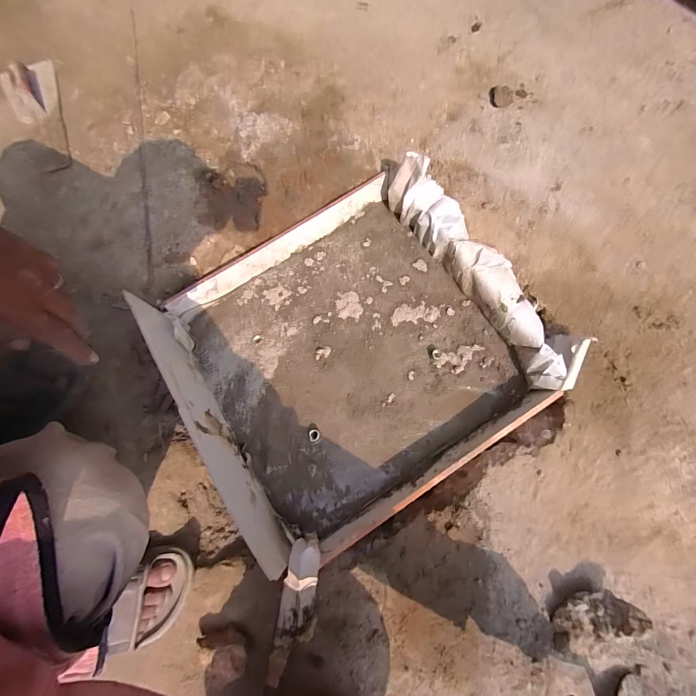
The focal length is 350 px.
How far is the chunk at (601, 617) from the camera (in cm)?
46.7
